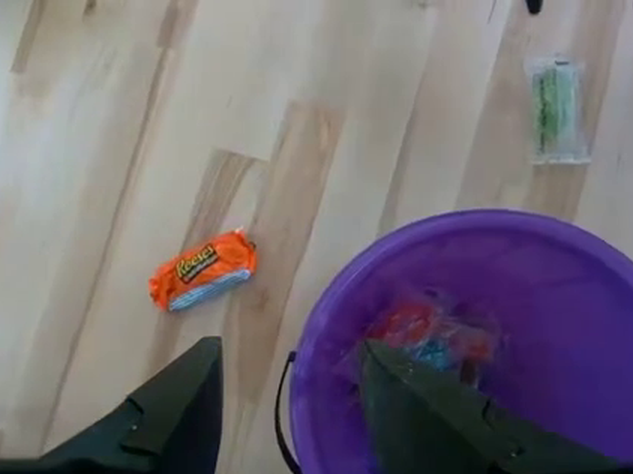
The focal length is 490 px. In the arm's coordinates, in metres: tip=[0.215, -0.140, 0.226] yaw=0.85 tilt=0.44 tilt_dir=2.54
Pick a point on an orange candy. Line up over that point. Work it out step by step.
Orange candy: at (203, 272)
Going straight down, the gripper lands at: (284, 331)
Gap right in the picture ≈ -0.056 m
Gap up in the picture ≈ 0.041 m
Picture right, in the arm's axes = (cos(yaw), sin(yaw)) = (cos(0.85), sin(0.85)) = (0.660, 0.751)
Picture up, in the arm's axes = (-sin(yaw), cos(yaw)) = (-0.751, 0.660)
Move = gap right × picture right + gap up × picture up = -0.056 × (0.660, 0.751) + 0.041 × (-0.751, 0.660) = (-0.068, -0.015) m
New position = tip + move = (0.215, -0.140) + (-0.068, -0.015) = (0.147, -0.155) m
Distance to move = √((-0.068)² + (-0.015)²) = 0.070 m
Lined up before moving (within 0.02 m)? 0.070 ≥ 0.02, so no
